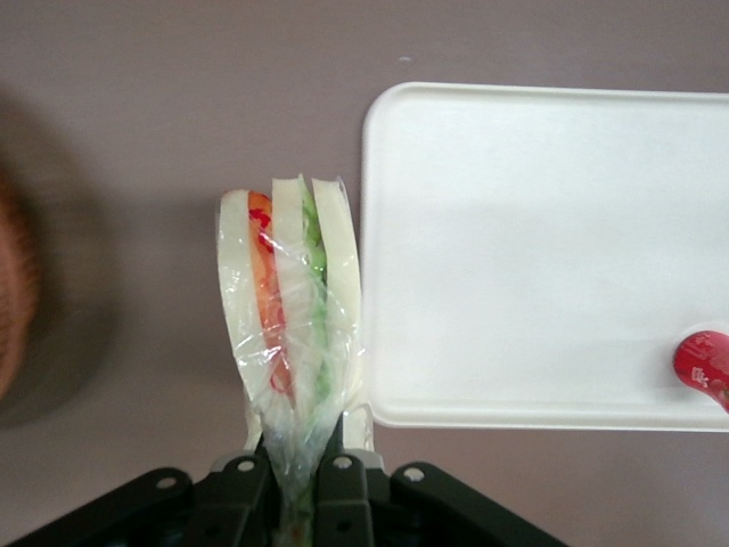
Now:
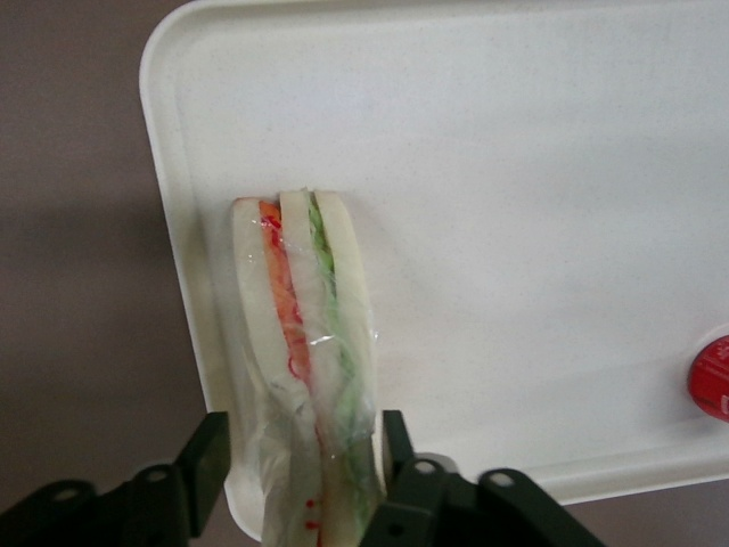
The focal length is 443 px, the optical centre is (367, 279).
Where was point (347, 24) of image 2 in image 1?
[487, 101]
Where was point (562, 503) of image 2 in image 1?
[573, 430]
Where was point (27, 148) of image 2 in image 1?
[291, 150]
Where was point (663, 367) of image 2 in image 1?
[657, 345]
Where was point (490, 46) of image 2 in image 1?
[571, 123]
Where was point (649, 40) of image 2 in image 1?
[672, 131]
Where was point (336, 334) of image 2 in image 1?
moved
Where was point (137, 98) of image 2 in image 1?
[358, 129]
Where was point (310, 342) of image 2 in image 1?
moved
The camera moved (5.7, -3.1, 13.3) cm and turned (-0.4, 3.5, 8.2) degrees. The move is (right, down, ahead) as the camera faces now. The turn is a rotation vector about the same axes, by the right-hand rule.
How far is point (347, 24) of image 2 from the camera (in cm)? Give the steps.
In image 1: (487, 101)
Lens distortion: small
Corrected for the turn = (487, 101) rotated by (0.4, -3.5, -8.2) degrees = (432, 86)
Disparity in x = 432 - 347 = 85 px
Pixels from centre = 432 - 367 = 65 px
Depth = (focal length * move right - pixels from centre * move ahead) / disparity = (443 * 5.7 - 65 * 13.3) / 85 = (2525.1 - 864.5) / 85 = 1660.6 / 85 = 19.5 cm
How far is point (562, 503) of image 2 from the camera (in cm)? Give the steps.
In image 1: (573, 430)
Lens distortion: small
Corrected for the turn = (573, 430) rotated by (0.4, -3.5, -8.2) degrees = (559, 394)
Disparity in y = 394 - 503 = -109 px
Pixels from centre = 394 - 279 = 115 px
Depth = (focal length * move down - pixels from centre * move ahead) / disparity = (443 * (-3.1) - 115 * 13.3) / (-109) = (-1373.3 - 1529.5) / (-109) = -2902.8 / (-109) = 26.6 cm
